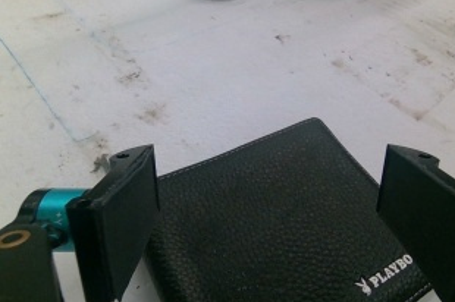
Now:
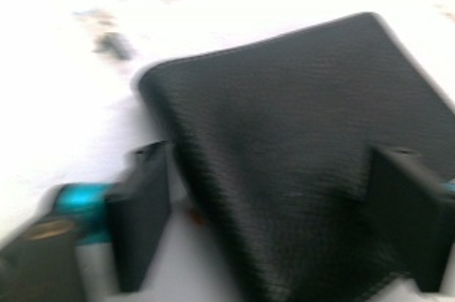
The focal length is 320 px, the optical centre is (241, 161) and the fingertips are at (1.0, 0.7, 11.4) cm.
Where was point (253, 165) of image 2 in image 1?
[207, 265]
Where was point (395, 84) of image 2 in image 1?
[333, 180]
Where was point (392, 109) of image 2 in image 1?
[330, 203]
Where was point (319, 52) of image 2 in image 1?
[266, 159]
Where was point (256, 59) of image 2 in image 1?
[212, 171]
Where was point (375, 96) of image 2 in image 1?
[314, 193]
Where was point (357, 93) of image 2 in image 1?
[299, 192]
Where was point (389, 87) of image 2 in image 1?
[328, 184]
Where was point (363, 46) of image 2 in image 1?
[304, 149]
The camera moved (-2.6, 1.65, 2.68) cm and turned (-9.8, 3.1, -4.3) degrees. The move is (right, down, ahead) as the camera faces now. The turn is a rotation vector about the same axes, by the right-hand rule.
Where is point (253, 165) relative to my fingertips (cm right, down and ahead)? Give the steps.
Same point in image 1: (207, 265)
Lens distortion: small
Without the rotation = (207, 265) rotated by (9.8, -3.1, 4.3) degrees = (186, 204)
Shift in x = 186 - 253 = -67 px
Pixels from centre = 186 - 241 = -55 px
Depth = (focal length * move right - pixels from centre * move ahead) / shift = (320 * (-2.6) - (-55) * 2.68) / (-67) = (-832 - (-147.4)) / (-67) = -684.6 / (-67) = 10.2 cm
Right of the camera = (x - centre x) * depth / focal length = (253 - 241) * 10.2 / 320 = 0.4 cm
Down from the camera = (y - centre y) * depth / focal length = (165 - 161) * 10.2 / 320 = 0.1 cm
From the fingertips = (right, down, depth) - fingertips = (0.4, 0.1, 10.2) - (1.0, 0.7, 11.4) = (-0.6, -0.6, -1.2) cm
Between the fingers? yes
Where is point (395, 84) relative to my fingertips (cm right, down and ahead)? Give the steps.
Same point in image 1: (333, 180)
Lens distortion: small
Without the rotation = (333, 180) rotated by (9.8, -3.1, 4.3) degrees = (315, 131)
Shift in x = 315 - 395 = -80 px
Pixels from centre = 315 - 241 = 74 px
Depth = (focal length * move right - pixels from centre * move ahead) / shift = (320 * (-2.6) - 74 * 2.68) / (-80) = (-832 - 198.32) / (-80) = -1030.32 / (-80) = 12.9 cm
Right of the camera = (x - centre x) * depth / focal length = (395 - 241) * 12.9 / 320 = 6.2 cm
Down from the camera = (y - centre y) * depth / focal length = (84 - 161) * 12.9 / 320 = -3.1 cm
From the fingertips = (right, down, depth) - fingertips = (6.2, -3.1, 12.9) - (1.0, 0.7, 11.4) = (5.2, -3.8, 1.5) cm
Between the fingers? no
